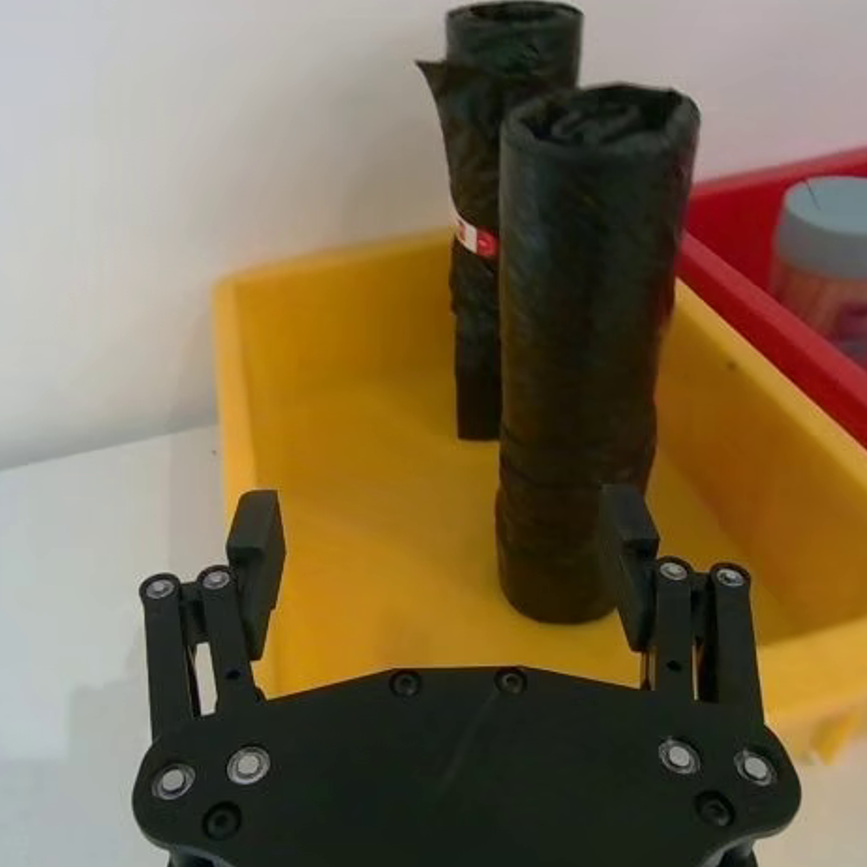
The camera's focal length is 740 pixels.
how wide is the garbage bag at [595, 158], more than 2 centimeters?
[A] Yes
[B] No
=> A
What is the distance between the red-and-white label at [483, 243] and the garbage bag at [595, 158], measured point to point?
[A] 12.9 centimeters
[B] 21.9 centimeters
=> A
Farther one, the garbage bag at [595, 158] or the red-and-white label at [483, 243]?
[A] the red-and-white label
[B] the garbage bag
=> A
